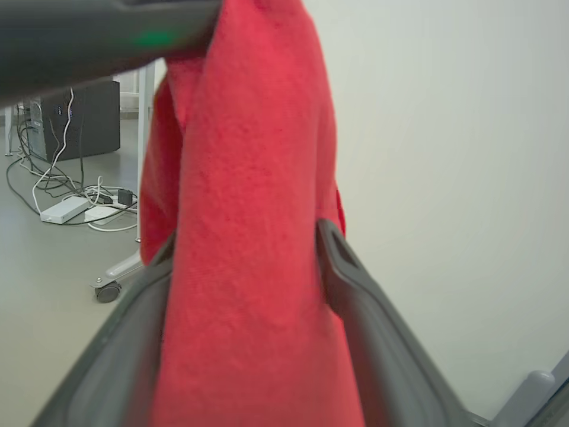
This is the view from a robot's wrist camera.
[request] Quick one: depth of the dark box? No need to be exact. Answer in a sentence.
[reply] The camera sees the dark box at a depth of 65 inches.
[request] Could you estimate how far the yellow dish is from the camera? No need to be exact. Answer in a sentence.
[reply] I can't tell, because I don't see any yellow dish.
[request] How long would a straight line from the white power strip at 63,208 to pixel 552,371 be? No need to be exact. Answer in a sentence.
[reply] The actual distance between the white power strip at 63,208 and pixel 552,371 is close to 60 inches.
